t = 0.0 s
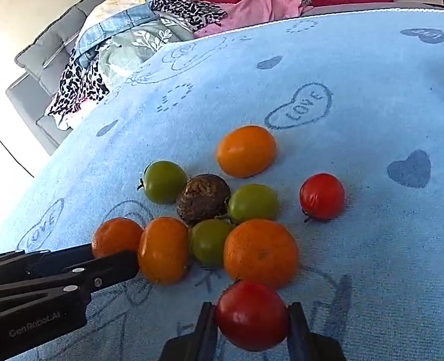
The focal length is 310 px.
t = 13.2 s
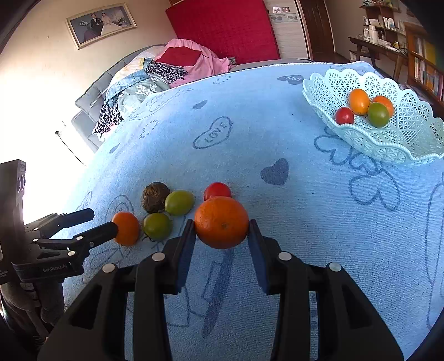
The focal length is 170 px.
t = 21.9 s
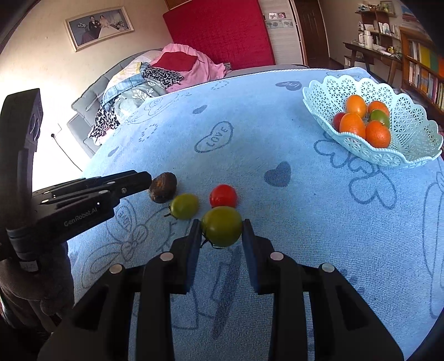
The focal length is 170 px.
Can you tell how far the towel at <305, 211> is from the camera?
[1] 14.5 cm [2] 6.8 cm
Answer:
[1]
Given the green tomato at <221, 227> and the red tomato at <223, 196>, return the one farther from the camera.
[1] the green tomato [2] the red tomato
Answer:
[2]
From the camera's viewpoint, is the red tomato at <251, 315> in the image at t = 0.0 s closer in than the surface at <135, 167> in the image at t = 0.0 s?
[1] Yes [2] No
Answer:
[1]
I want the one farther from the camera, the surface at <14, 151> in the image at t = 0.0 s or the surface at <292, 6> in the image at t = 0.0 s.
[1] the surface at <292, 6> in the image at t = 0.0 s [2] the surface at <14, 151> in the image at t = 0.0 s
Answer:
[1]
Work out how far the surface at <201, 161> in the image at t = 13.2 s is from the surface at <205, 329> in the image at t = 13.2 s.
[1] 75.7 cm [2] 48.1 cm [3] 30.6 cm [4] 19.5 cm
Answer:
[4]
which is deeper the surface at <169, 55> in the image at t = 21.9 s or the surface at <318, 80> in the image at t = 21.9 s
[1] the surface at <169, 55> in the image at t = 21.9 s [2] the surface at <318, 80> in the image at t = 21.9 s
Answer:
[1]
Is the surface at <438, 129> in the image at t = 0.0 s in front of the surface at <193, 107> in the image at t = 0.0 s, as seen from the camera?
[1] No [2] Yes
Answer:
[2]
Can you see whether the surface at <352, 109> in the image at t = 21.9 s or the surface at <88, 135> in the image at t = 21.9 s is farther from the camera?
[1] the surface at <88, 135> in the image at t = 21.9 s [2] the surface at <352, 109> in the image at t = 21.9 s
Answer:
[1]
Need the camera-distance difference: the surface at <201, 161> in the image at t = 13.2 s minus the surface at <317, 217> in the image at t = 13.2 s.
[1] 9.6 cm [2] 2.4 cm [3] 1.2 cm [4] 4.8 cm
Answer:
[1]
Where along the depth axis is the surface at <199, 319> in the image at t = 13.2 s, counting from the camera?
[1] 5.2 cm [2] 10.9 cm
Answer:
[2]
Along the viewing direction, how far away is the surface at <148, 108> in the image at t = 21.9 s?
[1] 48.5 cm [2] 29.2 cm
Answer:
[1]
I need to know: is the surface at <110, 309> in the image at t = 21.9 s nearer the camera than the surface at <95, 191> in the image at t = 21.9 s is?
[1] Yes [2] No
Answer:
[1]
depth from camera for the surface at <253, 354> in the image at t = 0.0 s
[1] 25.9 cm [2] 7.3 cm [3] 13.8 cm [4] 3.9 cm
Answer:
[3]
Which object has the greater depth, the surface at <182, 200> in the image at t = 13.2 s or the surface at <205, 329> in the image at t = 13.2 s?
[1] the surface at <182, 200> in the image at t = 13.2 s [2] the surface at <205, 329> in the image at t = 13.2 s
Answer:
[1]
